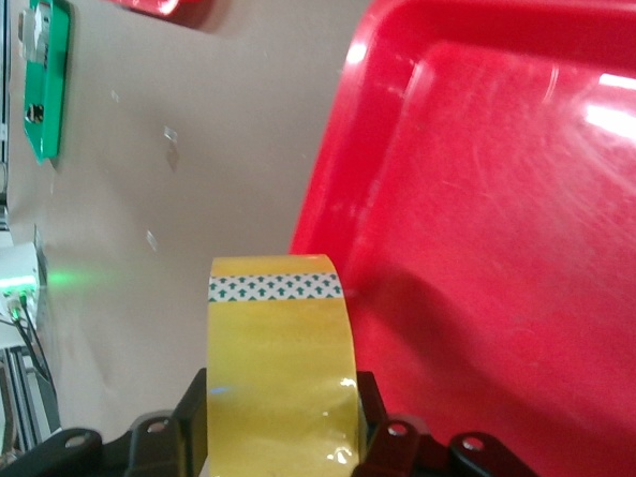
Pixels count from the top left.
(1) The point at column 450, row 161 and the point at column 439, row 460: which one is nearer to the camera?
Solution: The point at column 439, row 460.
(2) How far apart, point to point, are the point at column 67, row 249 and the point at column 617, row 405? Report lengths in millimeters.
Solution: About 931 mm.
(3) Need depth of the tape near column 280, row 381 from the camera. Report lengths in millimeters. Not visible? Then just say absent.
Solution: About 129 mm.
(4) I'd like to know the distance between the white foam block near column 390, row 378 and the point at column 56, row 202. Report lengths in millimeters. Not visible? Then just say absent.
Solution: absent
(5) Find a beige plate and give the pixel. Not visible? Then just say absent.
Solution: absent
